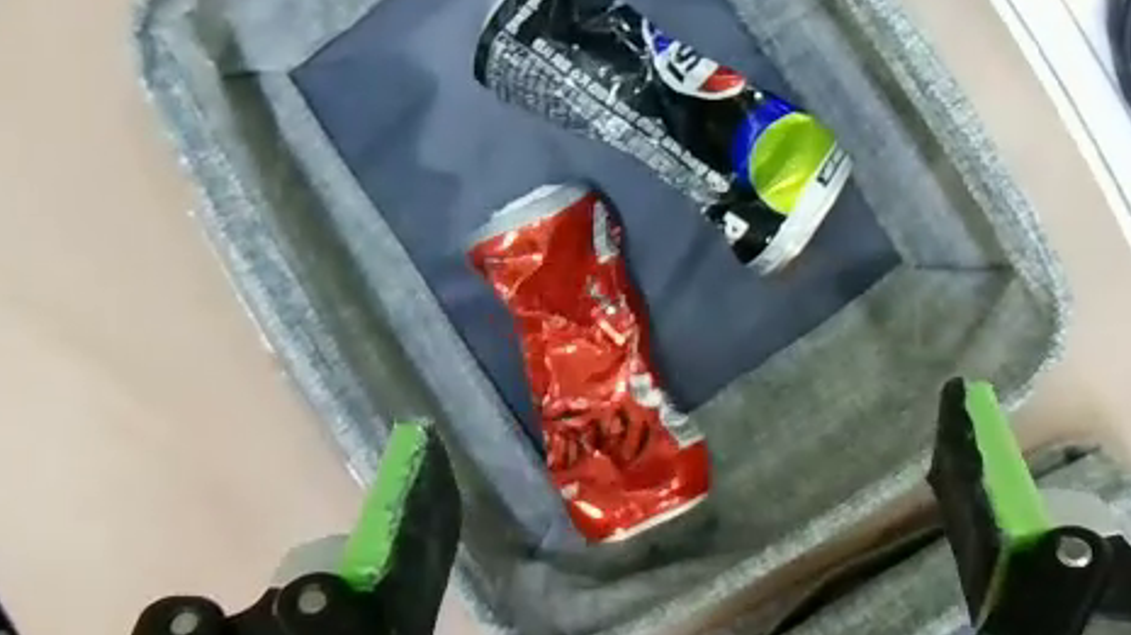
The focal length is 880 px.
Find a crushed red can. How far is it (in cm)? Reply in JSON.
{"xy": [626, 456], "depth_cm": 28.7}
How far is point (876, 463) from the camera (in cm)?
27.0
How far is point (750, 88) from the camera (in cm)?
29.0
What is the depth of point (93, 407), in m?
0.395
